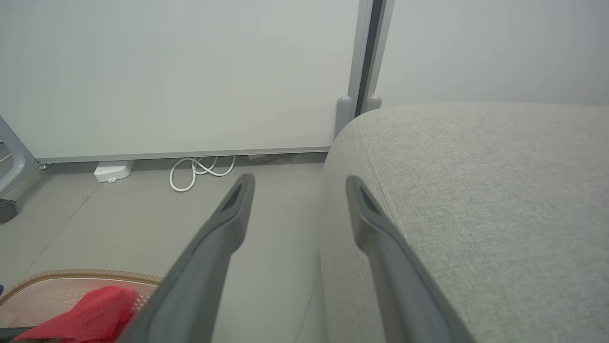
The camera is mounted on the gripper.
Going by depth from the camera, is point 319,72 the nearer one relative to the seat at 499,190? Reply YES or NO. -> NO
From the camera, how far is point 543,281, in mm? No need to be exact. -> 124 mm
Going by depth from the camera, is point 200,247 the nearer one relative to point 201,206? Reply YES or NO. -> YES
In this image, is point 397,193 over 400 mm away from the camera? Reply YES or NO. -> NO
Estimate the distance from the camera to point 120,188. In mm, please. No need to be exact. -> 686 mm
How far from the camera would you say point 557,170 is, in mm? No need to be exact. -> 188 mm
Distance between the seat at 499,190 and point 543,281 please
In mm, please. No need to be exact. -> 74 mm
In the actual world, point 201,206 is how far from point 319,72, in mm? No need to be exact. -> 473 mm
